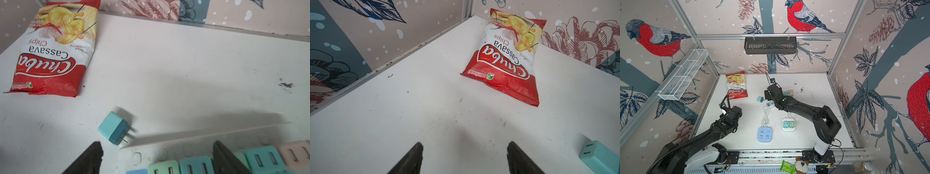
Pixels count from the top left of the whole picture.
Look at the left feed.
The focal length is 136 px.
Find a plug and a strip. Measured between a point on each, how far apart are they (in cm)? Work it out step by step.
Plug: at (114, 128), depth ≈ 24.7 cm
Strip: at (196, 169), depth ≈ 16.6 cm
Offset across the image ≈ 12.8 cm
Depth offset = 24.7 − 16.6 = 8.1 cm
Straight-line distance = √(offset across the image² + depth offset²) = √(12.8² + 8.1²) = 15.1 cm
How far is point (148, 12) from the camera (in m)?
0.479
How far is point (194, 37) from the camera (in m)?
0.389
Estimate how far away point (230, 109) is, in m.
0.277
